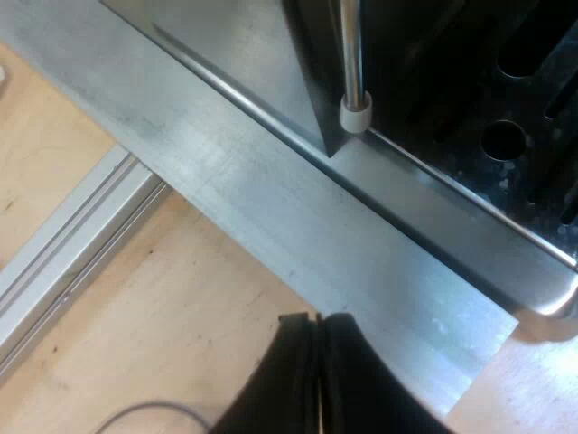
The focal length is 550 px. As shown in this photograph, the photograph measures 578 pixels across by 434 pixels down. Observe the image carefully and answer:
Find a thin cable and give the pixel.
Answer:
[153, 404]

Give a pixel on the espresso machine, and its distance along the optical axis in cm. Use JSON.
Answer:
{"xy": [235, 45], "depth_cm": 23.1}

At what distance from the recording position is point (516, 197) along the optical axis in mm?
234

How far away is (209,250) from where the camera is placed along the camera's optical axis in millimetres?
306

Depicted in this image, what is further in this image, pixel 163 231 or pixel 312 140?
pixel 163 231

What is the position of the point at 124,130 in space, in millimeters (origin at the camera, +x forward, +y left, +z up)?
(274, 86, 50)

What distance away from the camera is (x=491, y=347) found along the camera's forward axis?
226 mm

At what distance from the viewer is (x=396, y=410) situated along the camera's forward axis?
0.079 meters

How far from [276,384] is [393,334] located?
152 millimetres

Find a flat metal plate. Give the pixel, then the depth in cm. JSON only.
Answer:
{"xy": [298, 226], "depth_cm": 24.8}

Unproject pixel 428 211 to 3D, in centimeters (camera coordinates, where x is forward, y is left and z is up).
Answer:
(24.0, -5.8, 0.9)

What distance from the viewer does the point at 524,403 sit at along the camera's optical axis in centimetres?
26.5

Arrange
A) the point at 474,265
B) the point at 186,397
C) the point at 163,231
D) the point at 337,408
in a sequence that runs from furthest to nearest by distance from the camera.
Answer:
1. the point at 163,231
2. the point at 186,397
3. the point at 474,265
4. the point at 337,408

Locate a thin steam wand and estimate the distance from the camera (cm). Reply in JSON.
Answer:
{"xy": [355, 113], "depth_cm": 21.6}

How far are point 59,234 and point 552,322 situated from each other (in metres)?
0.242

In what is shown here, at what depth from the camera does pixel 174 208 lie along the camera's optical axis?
0.315m

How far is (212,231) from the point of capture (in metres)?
0.309

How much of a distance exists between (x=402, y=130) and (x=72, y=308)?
203 millimetres

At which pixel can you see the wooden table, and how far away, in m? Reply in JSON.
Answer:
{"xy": [181, 307], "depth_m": 0.300}

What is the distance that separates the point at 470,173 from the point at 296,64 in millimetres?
93

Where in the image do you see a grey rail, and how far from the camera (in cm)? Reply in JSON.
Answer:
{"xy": [63, 244], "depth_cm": 28.9}

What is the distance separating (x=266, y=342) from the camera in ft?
0.947

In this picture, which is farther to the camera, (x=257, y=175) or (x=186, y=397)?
(x=186, y=397)
